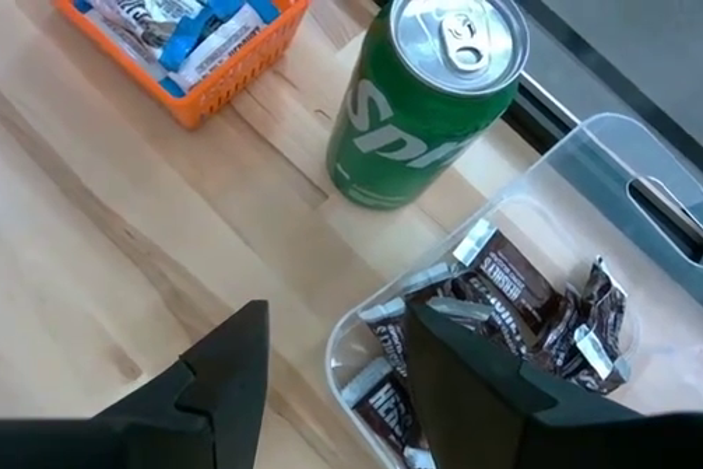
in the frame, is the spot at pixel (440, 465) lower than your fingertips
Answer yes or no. Yes
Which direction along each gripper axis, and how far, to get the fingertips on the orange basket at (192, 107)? Left by 6.9 cm, up by 4.2 cm, forward by 14.8 cm
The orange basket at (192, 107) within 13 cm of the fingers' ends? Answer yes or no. No
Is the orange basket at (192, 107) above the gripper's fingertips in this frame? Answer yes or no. Yes
